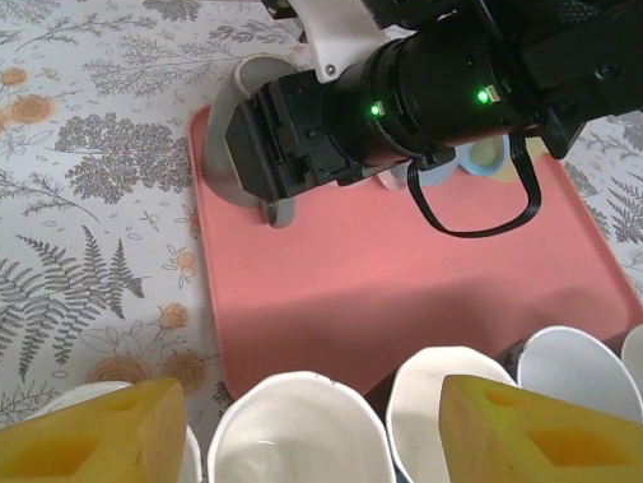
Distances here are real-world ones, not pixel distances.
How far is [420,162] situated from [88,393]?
7.33 inches

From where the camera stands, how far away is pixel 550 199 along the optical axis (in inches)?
20.02

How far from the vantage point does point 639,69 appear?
14.4 cm

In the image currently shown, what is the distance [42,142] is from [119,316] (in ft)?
0.524

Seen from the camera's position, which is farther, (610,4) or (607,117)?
(607,117)

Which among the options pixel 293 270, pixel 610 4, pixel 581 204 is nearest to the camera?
pixel 610 4

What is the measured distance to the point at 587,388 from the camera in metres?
0.318

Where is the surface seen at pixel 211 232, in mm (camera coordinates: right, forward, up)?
(-84, 379, 7)

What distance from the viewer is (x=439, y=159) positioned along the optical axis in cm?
25.3

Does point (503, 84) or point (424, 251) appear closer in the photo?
point (503, 84)

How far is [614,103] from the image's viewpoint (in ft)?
0.508

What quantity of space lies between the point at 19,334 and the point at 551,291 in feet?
1.382

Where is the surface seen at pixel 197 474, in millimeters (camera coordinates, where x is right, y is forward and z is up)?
(-50, 203, -94)

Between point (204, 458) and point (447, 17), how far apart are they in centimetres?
27.6

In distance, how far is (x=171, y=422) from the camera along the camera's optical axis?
0.086 m

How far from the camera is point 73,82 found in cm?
41.2

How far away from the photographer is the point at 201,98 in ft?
1.456

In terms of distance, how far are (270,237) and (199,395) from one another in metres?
0.129

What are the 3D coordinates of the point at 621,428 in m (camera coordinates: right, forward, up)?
(0.042, 0.071, -0.026)

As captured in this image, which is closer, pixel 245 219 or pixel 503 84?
pixel 503 84

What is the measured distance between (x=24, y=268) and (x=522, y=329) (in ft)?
1.258

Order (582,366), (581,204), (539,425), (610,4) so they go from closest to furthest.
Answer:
(539,425) < (610,4) < (582,366) < (581,204)

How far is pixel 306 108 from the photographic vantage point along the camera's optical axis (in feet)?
0.851
